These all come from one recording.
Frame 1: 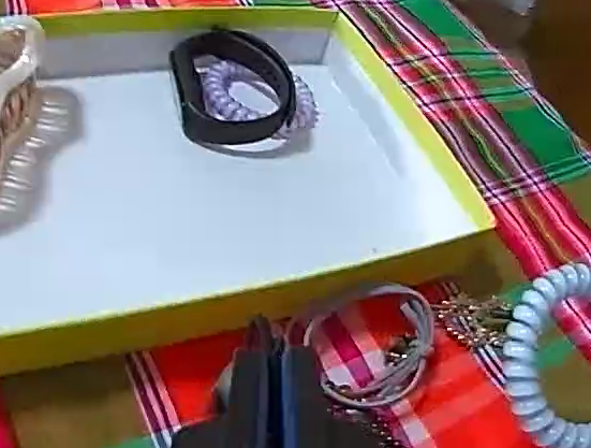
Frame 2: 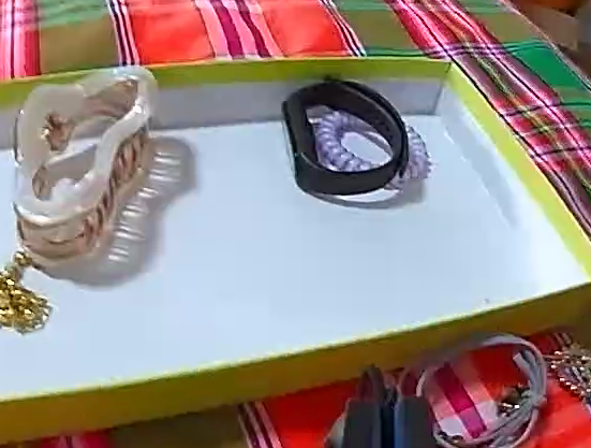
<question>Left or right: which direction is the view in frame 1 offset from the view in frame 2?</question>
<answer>right</answer>
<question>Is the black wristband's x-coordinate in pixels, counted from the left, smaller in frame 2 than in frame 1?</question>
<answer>no</answer>
